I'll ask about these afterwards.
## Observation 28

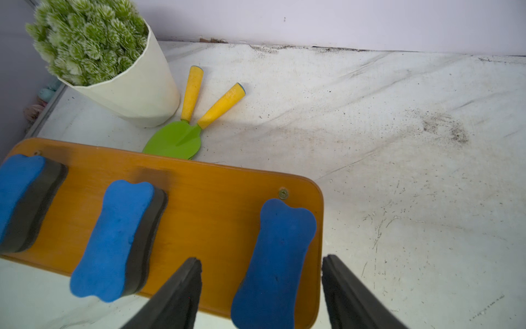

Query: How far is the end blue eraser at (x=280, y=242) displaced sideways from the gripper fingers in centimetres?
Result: Right by 1.2 cm
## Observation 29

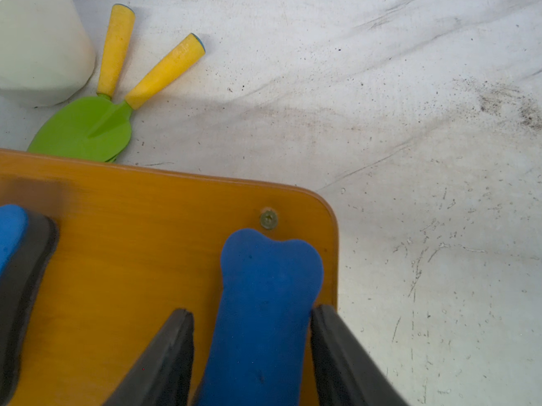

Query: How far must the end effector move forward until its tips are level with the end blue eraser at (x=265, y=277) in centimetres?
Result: Around 0.7 cm
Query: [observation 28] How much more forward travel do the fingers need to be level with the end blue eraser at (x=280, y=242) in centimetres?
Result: Around 1.9 cm
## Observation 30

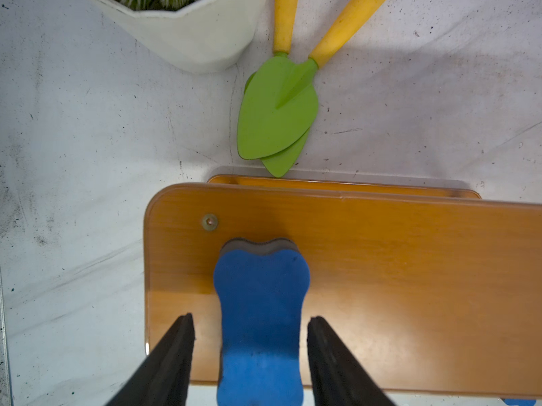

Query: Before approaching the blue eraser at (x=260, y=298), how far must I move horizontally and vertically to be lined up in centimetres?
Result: Right by 0.3 cm, then up by 1.5 cm
